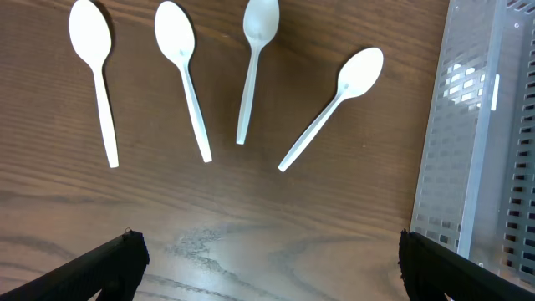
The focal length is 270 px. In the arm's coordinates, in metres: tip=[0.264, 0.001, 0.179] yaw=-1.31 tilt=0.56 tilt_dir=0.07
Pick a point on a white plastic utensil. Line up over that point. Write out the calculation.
White plastic utensil: pixel (261, 17)
Going straight down, the gripper lands at: (247, 200)
Offset right in the image ≈ 0.012 m
Offset up in the image ≈ 0.195 m
Image right, in the arm's axes = (cos(yaw), sin(yaw)) = (cos(-1.31), sin(-1.31)) = (0.258, -0.966)
Image up, in the arm's axes = (-sin(yaw), cos(yaw)) = (0.966, 0.258)
Move = offset right × image right + offset up × image up = 0.012 × (0.258, -0.966) + 0.195 × (0.966, 0.258) = (0.191, 0.039) m
Target = tip + move = (0.264, 0.001) + (0.191, 0.039) = (0.455, 0.040) m
Distance to move = √(0.191² + 0.039²) = 0.195 m
Already lined up (within 0.02 m)? 0.195 ≥ 0.02, so no
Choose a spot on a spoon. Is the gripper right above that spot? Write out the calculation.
Spoon: pixel (361, 69)
Going straight down, the gripper lands at: (247, 200)
Offset right in the image ≈ 0.122 m
Offset up in the image ≈ 0.142 m
Image right, in the arm's axes = (cos(yaw), sin(yaw)) = (cos(-1.31), sin(-1.31)) = (0.258, -0.966)
Image up, in the arm's axes = (-sin(yaw), cos(yaw)) = (0.966, 0.258)
Move = offset right × image right + offset up × image up = 0.122 × (0.258, -0.966) + 0.142 × (0.966, 0.258) = (0.169, -0.081) m
Target = tip + move = (0.264, 0.001) + (0.169, -0.081) = (0.433, -0.080) m
Distance to move = √(0.169² + (-0.081)²) = 0.187 m
Lined up (within 0.02 m)? 0.187 ≥ 0.02, so no
